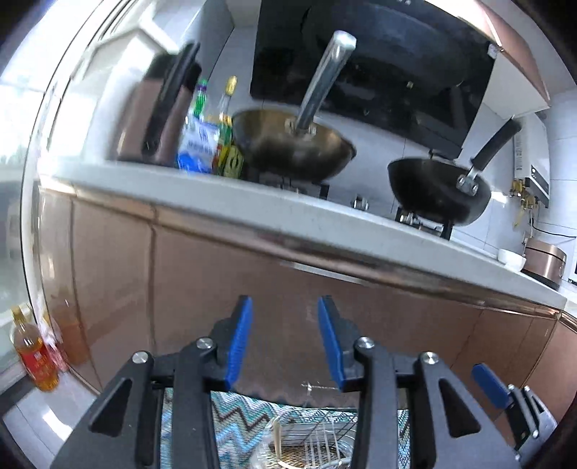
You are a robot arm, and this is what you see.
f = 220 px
Question: Which is nearer in depth, the spot at pixel (373,222) or the spot at pixel (309,326)? Tell me briefly.
Answer: The spot at pixel (373,222) is closer.

Question: How far from the camera would you say the spot at pixel (114,240) is? Report lengths in mm. Tell me briefly.
Answer: That's 289 mm.

Question: For this image, determine the depth of the spot at pixel (326,256). Report lengths in mm. Tell me briefly.
Answer: That's 262 mm.

